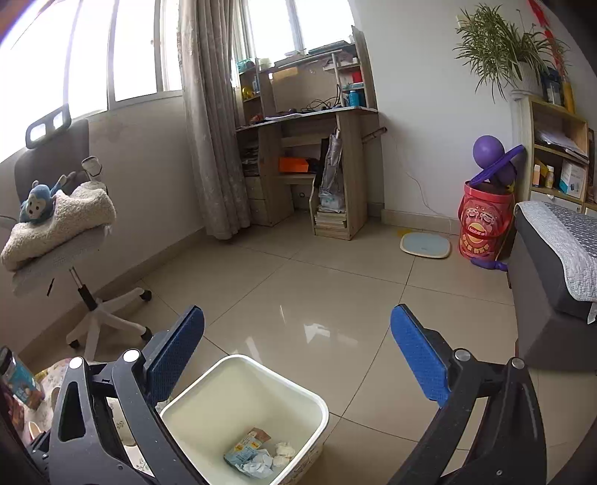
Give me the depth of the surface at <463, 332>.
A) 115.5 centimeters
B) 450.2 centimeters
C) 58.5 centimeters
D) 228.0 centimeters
C) 58.5 centimeters
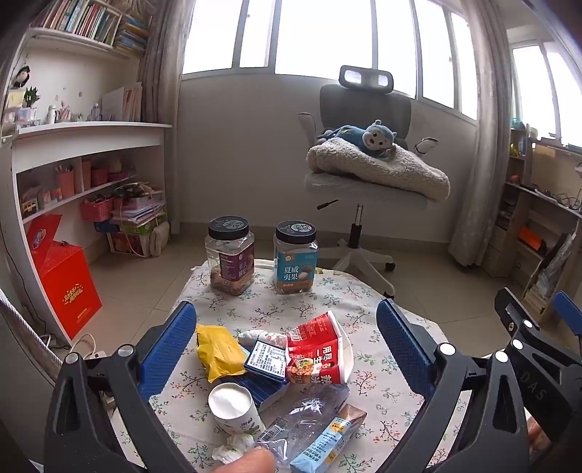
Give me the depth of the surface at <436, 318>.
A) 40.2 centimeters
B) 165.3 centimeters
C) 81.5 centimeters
C) 81.5 centimeters
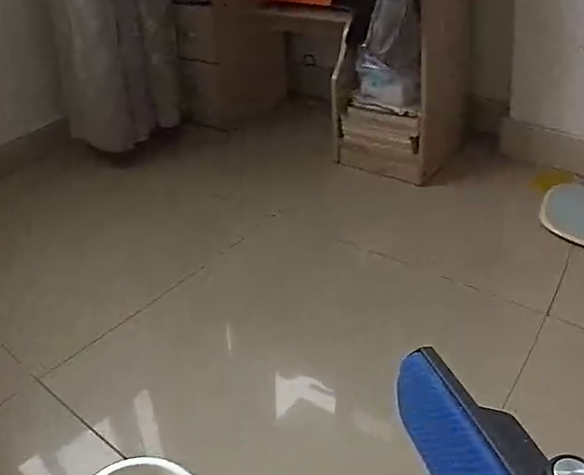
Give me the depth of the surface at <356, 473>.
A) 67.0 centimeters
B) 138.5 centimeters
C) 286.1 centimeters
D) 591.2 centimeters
A) 67.0 centimeters
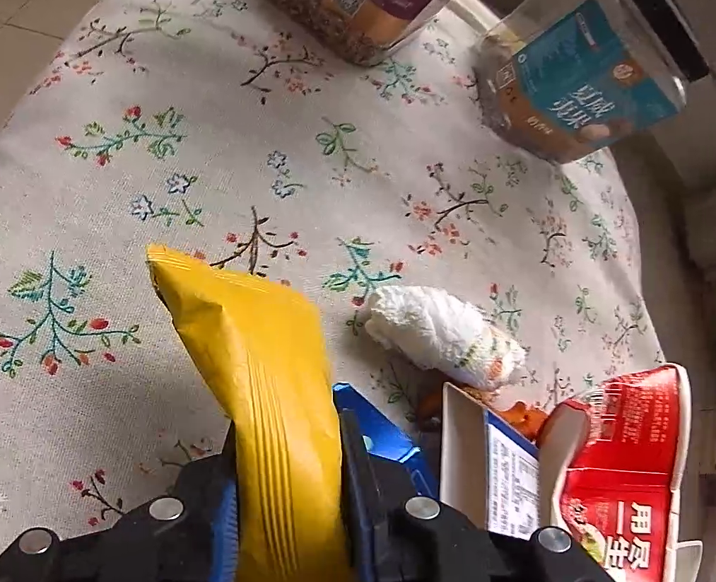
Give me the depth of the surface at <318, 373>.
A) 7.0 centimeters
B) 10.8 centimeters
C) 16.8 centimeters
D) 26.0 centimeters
B) 10.8 centimeters
